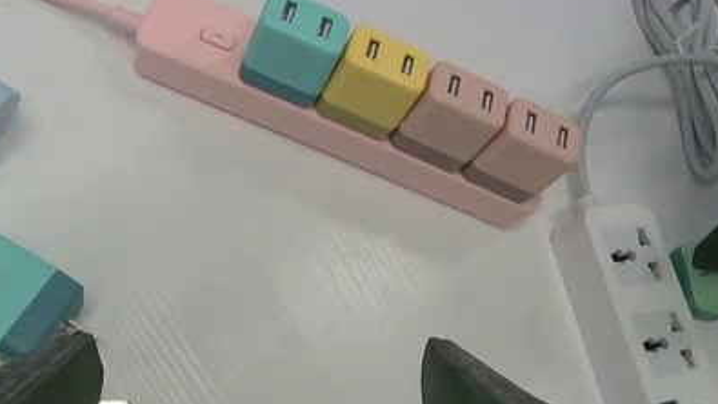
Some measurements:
**Question:** Left or right of the claw is the teal plug near column 299, row 35?
**Answer:** Right

**Question:** Horizontal alignment with the pink power strip near column 189, row 39 requires moving which way, left or right?
**Answer:** Left

**Question:** How far to the left or right of where the gripper is pointing is the white power strip near column 649, row 361?
**Answer:** Right 19.4 centimetres

